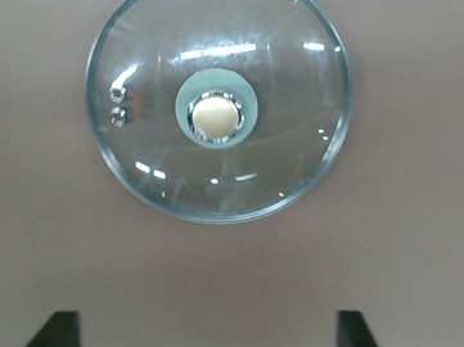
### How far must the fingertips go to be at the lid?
290 mm

